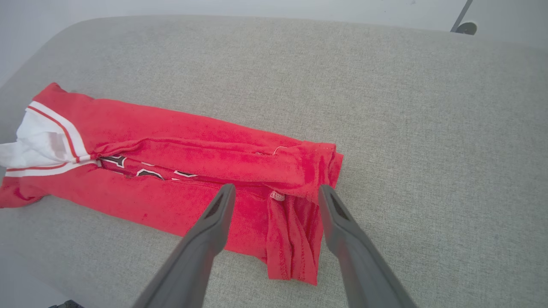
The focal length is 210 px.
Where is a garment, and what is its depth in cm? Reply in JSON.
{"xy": [139, 161], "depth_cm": 24.5}
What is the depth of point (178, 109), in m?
0.283
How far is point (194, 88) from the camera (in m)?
0.297
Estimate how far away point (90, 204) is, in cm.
23.4
